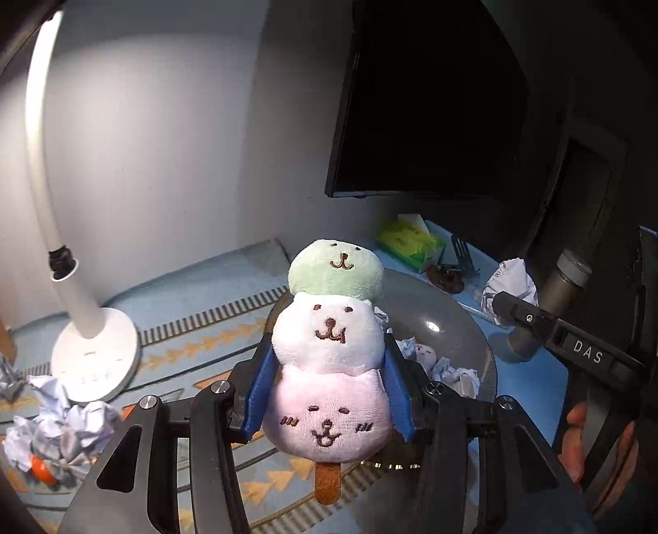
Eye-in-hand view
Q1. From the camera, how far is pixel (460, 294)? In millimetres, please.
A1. 487

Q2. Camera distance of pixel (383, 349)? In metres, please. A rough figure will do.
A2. 0.10

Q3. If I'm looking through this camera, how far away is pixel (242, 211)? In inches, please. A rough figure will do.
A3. 15

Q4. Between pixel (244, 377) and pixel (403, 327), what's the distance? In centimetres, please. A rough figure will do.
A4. 29

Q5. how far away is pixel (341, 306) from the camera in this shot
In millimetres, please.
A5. 109

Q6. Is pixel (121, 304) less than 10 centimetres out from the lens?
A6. no

